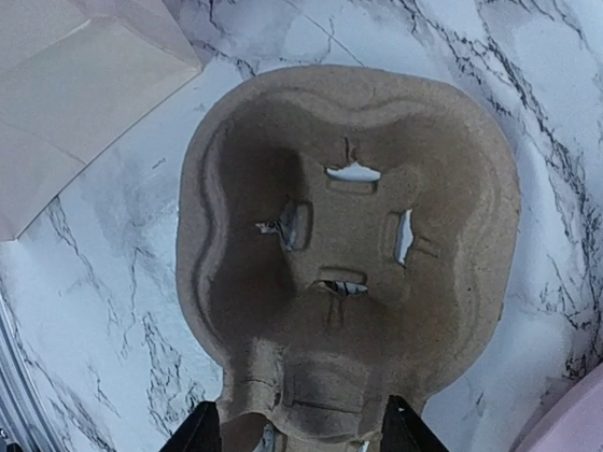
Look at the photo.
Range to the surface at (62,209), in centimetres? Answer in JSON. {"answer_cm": 17.0}
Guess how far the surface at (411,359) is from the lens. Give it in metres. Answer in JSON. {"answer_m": 0.114}
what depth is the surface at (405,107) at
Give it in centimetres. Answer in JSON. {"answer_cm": 10.2}
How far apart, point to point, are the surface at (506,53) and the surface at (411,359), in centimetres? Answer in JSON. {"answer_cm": 13.2}
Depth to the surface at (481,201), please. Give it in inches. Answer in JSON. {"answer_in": 4.0}
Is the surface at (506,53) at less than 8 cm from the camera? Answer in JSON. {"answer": false}
